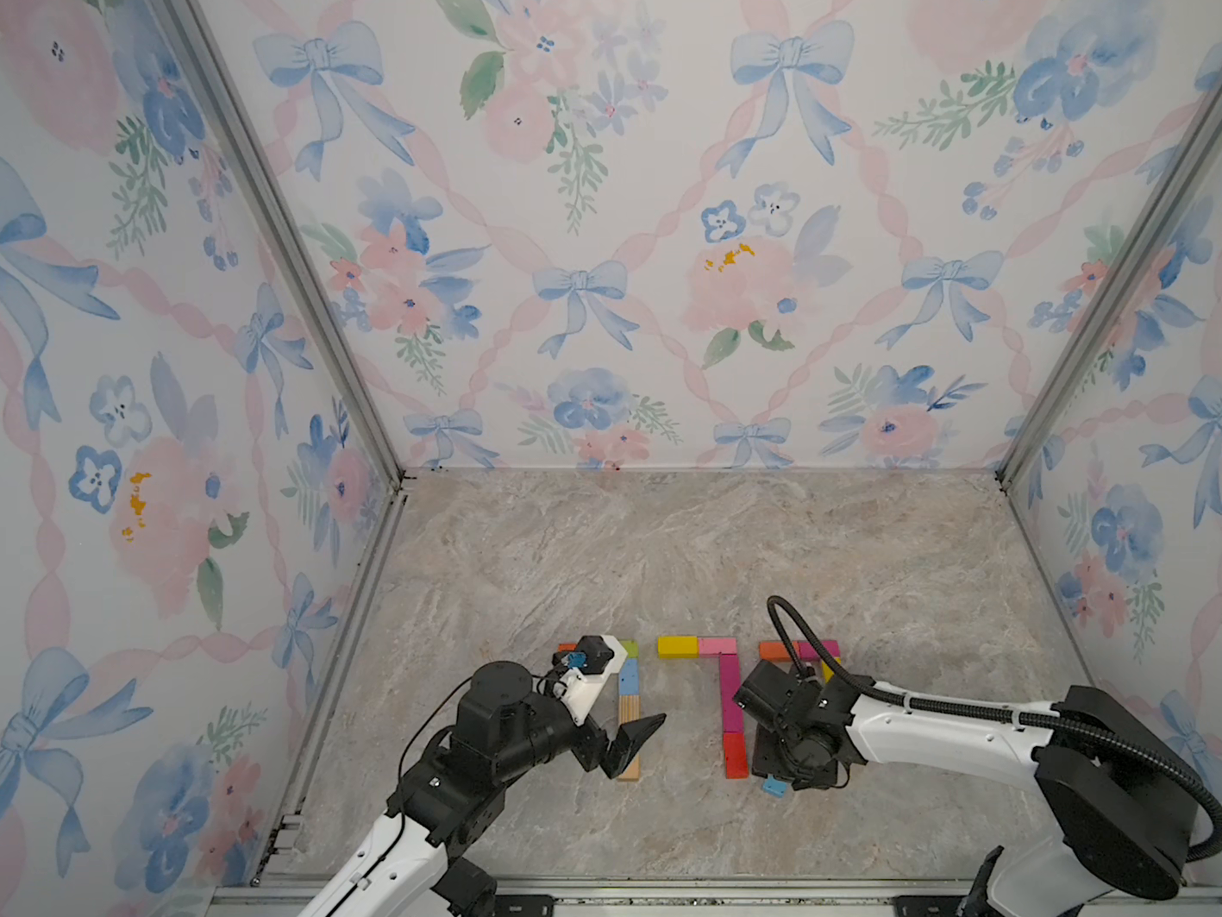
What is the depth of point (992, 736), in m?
0.509
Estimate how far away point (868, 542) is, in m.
1.138
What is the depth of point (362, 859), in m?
0.518
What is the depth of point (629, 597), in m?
1.062
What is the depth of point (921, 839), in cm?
82.8
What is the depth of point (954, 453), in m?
1.243
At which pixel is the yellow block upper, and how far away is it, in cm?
(667, 647), 99.4 cm
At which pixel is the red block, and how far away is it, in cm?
(734, 744), 89.6 cm
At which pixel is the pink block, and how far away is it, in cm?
(709, 646), 99.4 cm
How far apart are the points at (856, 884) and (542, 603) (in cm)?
60.3
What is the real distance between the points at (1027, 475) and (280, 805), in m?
1.362
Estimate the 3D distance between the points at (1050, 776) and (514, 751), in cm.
45.9
